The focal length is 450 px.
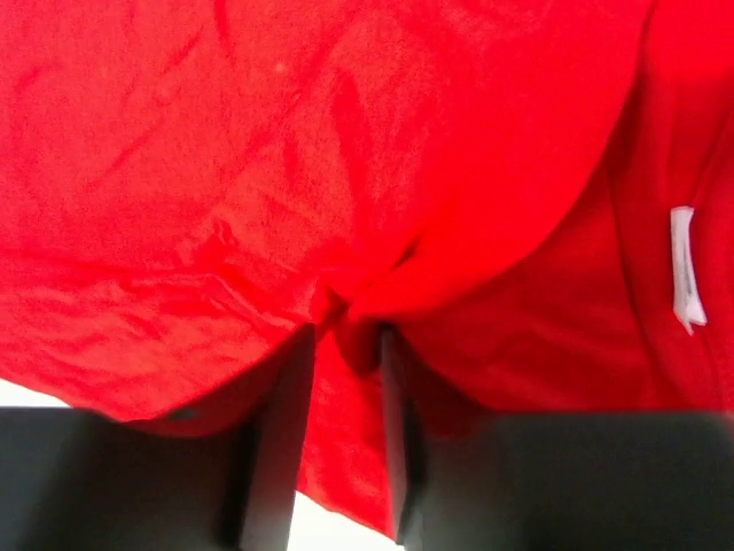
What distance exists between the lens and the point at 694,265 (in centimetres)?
10.7

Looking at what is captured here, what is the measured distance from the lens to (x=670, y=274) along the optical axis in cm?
11.2

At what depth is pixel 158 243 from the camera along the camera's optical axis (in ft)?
0.69

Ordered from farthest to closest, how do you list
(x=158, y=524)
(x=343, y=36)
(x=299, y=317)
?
(x=299, y=317) > (x=343, y=36) > (x=158, y=524)

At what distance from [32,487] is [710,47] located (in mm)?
135

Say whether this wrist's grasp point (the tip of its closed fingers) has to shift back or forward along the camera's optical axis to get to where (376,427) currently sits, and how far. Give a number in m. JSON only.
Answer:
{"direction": "forward", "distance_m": 0.026}

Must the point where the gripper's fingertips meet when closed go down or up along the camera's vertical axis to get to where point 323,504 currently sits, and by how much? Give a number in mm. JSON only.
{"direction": "down", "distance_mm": 81}

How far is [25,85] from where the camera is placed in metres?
0.22

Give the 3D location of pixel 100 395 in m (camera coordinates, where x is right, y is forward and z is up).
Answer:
(-0.168, 0.279, -0.071)

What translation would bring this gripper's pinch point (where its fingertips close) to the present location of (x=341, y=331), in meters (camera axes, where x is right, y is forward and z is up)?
(-0.003, 0.017, -0.001)

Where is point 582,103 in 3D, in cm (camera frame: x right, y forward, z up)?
(5.3, 10.9, 4.4)

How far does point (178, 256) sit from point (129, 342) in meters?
0.08

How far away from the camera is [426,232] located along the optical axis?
0.14 metres

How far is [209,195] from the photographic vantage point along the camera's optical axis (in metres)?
0.18

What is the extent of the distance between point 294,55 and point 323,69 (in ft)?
0.04

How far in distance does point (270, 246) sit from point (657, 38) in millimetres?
136

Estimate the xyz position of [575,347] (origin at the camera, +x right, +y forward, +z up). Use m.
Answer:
(0.062, 0.133, -0.019)

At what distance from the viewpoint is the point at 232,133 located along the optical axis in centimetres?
16.9

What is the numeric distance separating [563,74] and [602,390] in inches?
3.54

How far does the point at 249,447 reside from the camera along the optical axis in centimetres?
6.4

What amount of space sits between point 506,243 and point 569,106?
0.127 ft

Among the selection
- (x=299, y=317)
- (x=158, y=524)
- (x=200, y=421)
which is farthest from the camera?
(x=299, y=317)

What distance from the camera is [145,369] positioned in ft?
0.82

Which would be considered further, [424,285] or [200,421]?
[424,285]

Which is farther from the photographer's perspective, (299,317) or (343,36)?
(299,317)

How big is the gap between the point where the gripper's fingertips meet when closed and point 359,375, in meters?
0.03
